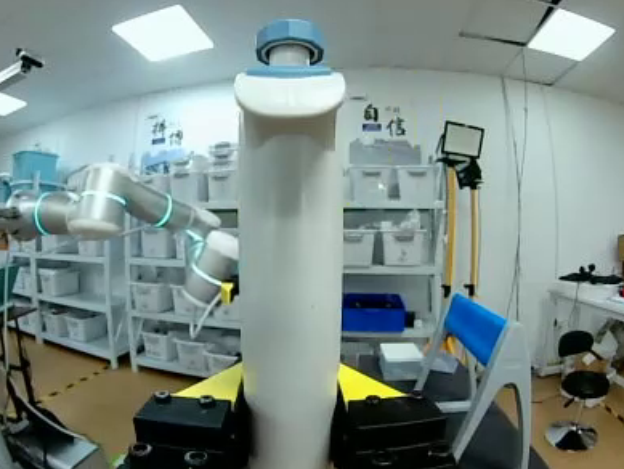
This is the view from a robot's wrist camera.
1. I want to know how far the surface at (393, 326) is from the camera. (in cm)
206
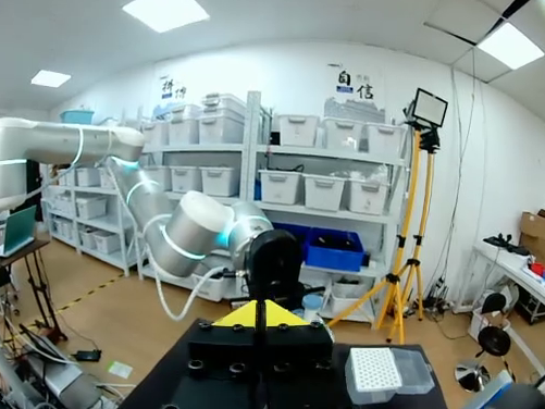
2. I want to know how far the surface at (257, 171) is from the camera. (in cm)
172
